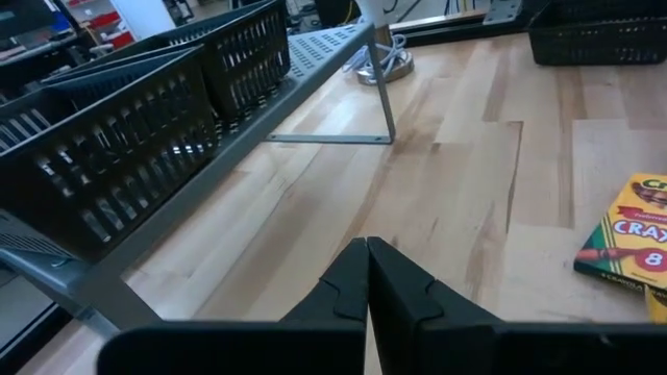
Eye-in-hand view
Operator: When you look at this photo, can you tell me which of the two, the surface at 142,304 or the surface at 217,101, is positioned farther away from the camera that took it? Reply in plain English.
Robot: The surface at 217,101 is further.
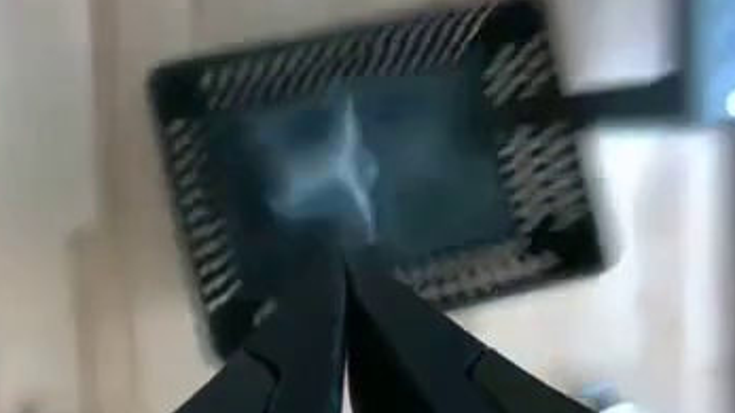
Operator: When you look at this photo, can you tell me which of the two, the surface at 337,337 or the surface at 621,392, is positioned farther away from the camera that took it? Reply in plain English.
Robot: The surface at 621,392 is further.
